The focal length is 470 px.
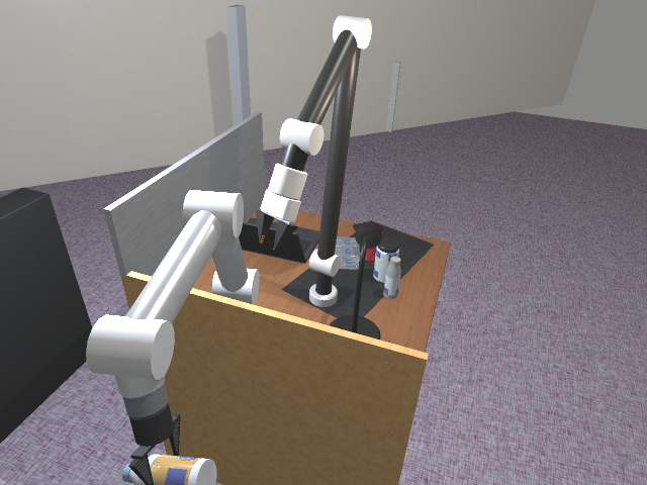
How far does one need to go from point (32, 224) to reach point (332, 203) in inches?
44.68

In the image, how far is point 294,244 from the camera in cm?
150.0

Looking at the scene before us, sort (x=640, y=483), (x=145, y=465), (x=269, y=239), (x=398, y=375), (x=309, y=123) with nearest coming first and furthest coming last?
(x=145, y=465) < (x=309, y=123) < (x=398, y=375) < (x=269, y=239) < (x=640, y=483)

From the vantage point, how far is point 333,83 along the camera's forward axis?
3.369ft

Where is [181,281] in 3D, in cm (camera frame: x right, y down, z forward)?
(-25.0, 6.8, 82.0)

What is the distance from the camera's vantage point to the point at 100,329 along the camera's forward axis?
2.364 ft

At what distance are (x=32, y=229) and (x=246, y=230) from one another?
803mm

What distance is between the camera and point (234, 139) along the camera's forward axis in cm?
160.0

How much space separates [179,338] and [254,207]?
0.73 meters

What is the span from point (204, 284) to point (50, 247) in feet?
2.33

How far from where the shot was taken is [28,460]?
5.549 feet

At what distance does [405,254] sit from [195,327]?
797 millimetres

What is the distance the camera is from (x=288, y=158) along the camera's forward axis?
0.99 m

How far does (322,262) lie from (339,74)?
531 mm

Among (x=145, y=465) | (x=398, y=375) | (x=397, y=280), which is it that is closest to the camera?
(x=145, y=465)

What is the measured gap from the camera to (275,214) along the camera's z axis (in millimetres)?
1004

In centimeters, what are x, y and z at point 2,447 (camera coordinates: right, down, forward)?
(-119.1, 76.0, 173.0)

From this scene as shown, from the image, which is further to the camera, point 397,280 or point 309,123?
point 397,280

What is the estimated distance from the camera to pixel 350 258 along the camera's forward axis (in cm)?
161.8

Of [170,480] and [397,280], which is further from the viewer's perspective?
[397,280]

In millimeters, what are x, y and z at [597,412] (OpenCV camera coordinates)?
(1150, 714, 1952)

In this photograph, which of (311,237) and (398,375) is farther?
(311,237)

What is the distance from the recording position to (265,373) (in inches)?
48.41
